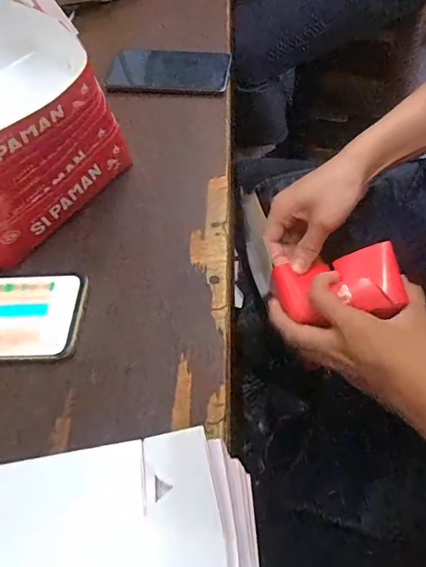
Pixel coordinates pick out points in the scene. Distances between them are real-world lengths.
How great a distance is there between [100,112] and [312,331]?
0.28 metres

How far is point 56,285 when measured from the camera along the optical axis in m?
0.43

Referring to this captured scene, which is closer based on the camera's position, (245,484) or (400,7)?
(245,484)

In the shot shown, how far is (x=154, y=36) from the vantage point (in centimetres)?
70.3

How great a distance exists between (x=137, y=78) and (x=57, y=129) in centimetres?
21.5

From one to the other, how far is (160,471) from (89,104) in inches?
11.76

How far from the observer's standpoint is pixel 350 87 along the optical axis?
3.150 feet

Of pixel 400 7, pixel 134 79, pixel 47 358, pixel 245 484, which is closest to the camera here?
pixel 245 484

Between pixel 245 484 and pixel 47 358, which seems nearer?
pixel 245 484

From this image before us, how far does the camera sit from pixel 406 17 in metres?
0.78

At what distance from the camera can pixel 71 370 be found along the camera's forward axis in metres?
0.41

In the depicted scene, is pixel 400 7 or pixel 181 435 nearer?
pixel 181 435

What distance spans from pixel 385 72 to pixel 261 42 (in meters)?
0.40

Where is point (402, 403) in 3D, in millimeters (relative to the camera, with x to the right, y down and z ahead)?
(153, 88, 352)

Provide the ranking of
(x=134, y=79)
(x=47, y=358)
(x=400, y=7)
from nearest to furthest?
(x=47, y=358)
(x=134, y=79)
(x=400, y=7)

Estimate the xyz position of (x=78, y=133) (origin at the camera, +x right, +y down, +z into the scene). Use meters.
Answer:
(-0.123, -0.143, 0.379)

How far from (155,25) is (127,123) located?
0.32m

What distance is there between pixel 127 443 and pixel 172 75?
0.42 meters

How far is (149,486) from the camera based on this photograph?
33.9cm

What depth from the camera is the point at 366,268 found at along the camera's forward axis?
396mm

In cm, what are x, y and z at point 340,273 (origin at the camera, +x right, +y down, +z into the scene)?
(12.6, -1.5, 40.6)

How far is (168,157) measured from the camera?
528 mm

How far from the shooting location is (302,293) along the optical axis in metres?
0.41
